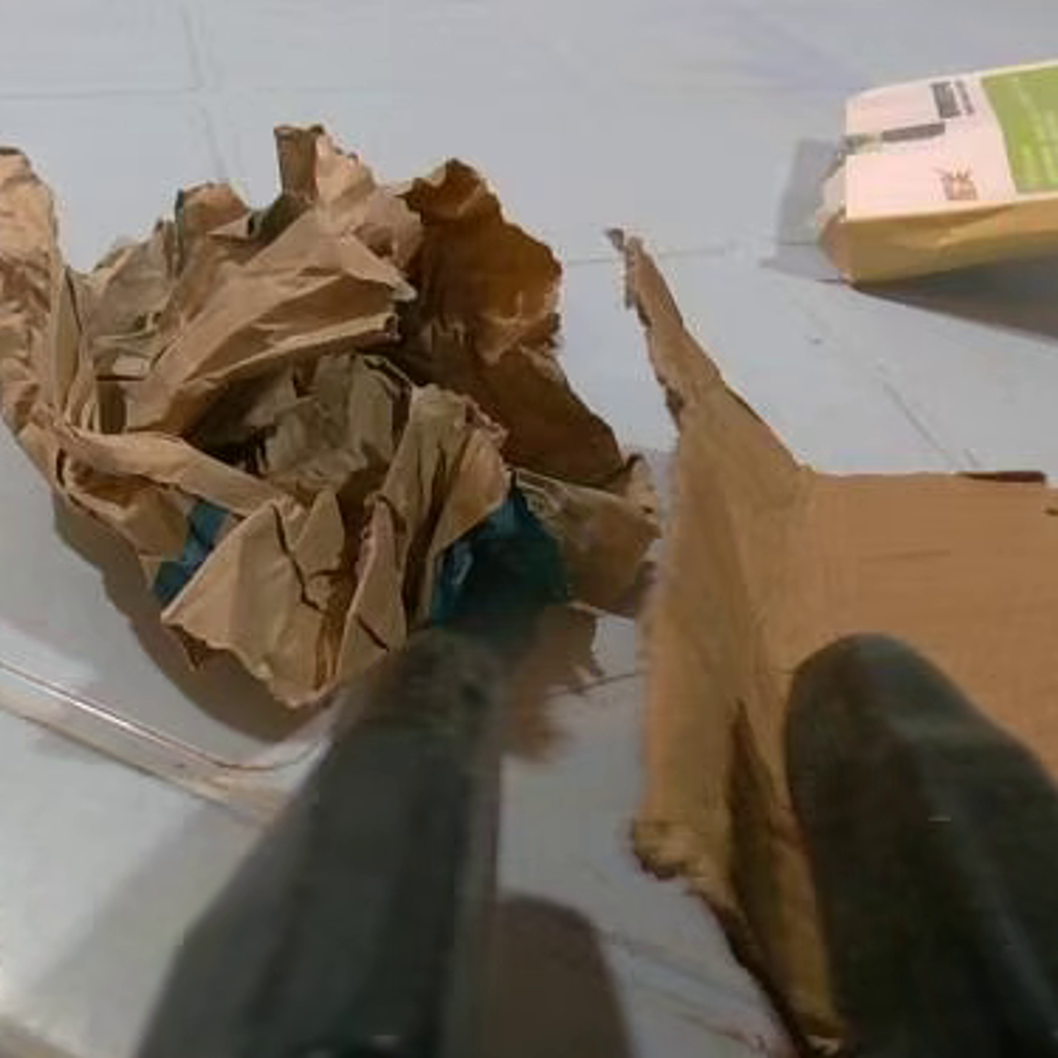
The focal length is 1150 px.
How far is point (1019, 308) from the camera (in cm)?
24.5
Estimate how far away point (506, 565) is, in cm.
14.1
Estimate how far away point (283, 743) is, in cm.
12.6
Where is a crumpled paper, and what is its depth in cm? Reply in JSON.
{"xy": [277, 402], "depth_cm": 13.2}
